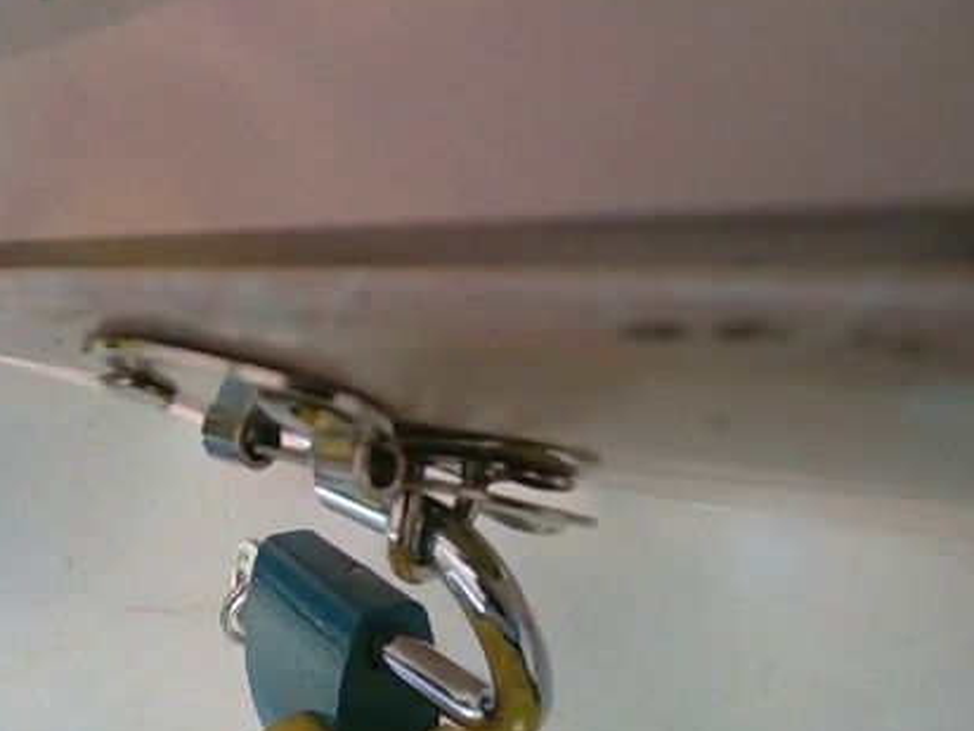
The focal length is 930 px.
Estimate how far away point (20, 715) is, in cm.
20.1
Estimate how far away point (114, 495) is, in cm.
19.2
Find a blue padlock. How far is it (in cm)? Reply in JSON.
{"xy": [320, 618], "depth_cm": 8.8}
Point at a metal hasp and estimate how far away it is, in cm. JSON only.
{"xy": [379, 476], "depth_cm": 5.3}
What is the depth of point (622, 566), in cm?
11.4
